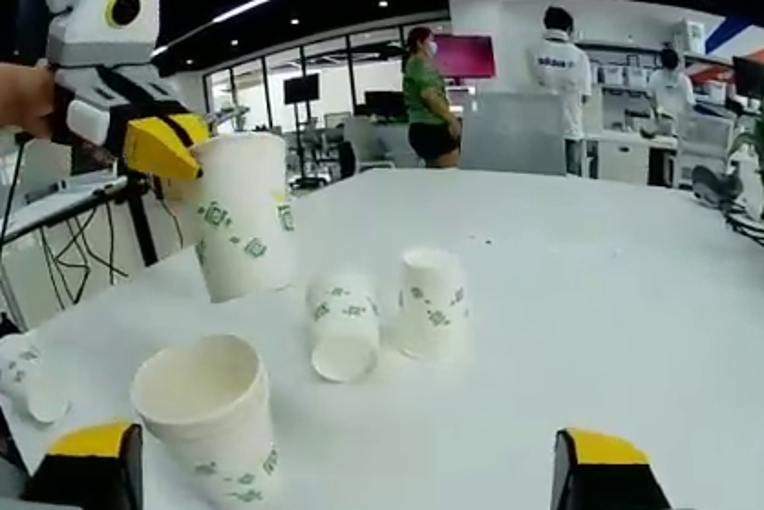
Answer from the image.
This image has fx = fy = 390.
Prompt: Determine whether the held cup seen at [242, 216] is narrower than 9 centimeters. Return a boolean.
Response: true

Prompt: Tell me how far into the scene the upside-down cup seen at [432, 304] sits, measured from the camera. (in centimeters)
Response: Approximately 31.2 centimeters.

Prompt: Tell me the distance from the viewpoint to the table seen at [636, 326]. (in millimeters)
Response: Somewhere near 310 millimeters.

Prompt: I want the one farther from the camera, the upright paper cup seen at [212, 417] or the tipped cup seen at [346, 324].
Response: The more distant is the tipped cup.

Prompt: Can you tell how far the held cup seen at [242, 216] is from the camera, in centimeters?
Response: That's 19.3 centimeters.

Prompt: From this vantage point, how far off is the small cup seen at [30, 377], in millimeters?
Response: Looks like 322 millimeters.

